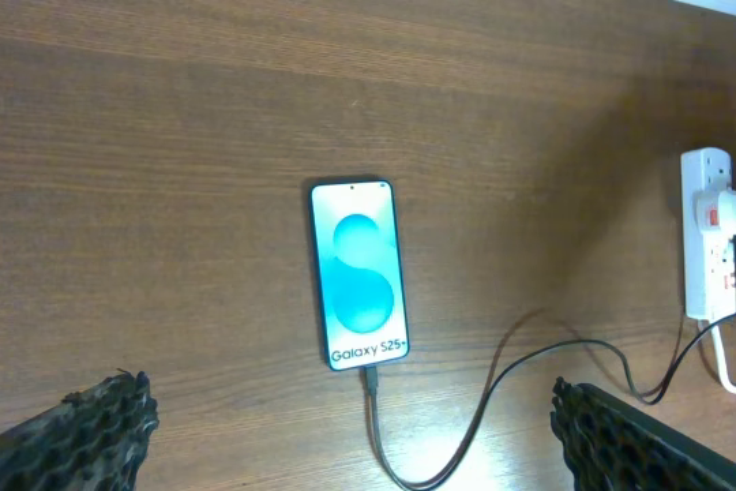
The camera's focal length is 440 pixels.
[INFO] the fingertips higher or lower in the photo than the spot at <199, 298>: lower
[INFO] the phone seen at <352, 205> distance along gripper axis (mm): 286
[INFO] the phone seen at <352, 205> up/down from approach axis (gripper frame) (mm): down 64
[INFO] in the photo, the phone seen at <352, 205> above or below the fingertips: above
